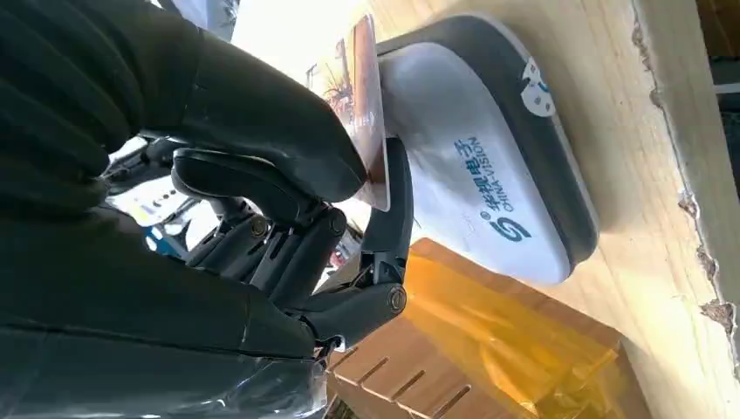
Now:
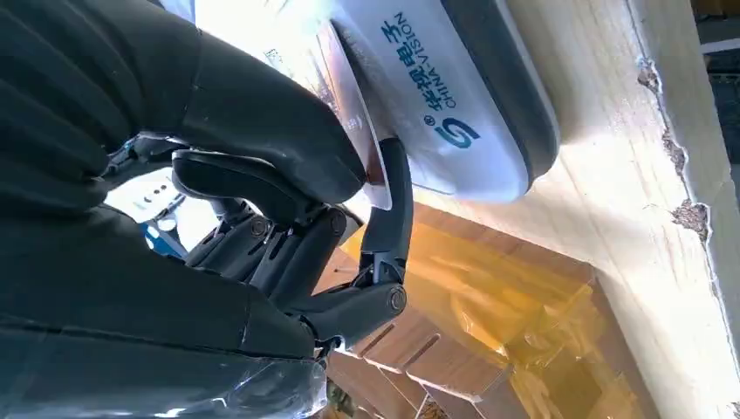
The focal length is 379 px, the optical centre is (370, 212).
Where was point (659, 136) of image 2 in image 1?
[693, 248]
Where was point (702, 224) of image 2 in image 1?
[727, 319]
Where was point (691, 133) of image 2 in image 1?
[723, 248]
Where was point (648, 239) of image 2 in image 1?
[675, 322]
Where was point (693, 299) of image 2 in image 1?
[715, 377]
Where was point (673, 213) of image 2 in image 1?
[701, 307]
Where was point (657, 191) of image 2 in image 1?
[688, 287]
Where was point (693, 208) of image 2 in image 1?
[720, 306]
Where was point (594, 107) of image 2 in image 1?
[635, 213]
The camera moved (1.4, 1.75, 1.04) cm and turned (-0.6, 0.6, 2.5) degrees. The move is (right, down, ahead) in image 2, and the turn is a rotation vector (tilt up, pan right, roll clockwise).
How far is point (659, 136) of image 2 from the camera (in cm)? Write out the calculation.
Same point in image 1: (693, 248)
Lens distortion: small
With the camera's turn undone = (693, 248) rotated by (0.6, -0.6, -2.5) degrees = (687, 230)
Shift in y = 230 - 136 = 94 px
Pixels from centre = 230 - 212 = 18 px
Depth = (focal length × move down - pixels from centre × move ahead) / shift = (379 × 1.75 - 18 × 1.04) / 94 = (663.25 - 18.72) / 94 = 644.53 / 94 = 6.9 cm
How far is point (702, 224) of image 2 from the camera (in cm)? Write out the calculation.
Same point in image 1: (727, 319)
Lens distortion: small
With the camera's turn undone = (727, 319) rotated by (0.6, -0.6, -2.5) degrees = (723, 298)
Shift in y = 298 - 224 = 74 px
Pixels from centre = 298 - 212 = 86 px
Depth = (focal length × move down - pixels from centre × move ahead) / shift = (379 × 1.75 - 86 × 1.04) / 74 = (663.25 - 89.44) / 74 = 573.81 / 74 = 7.8 cm
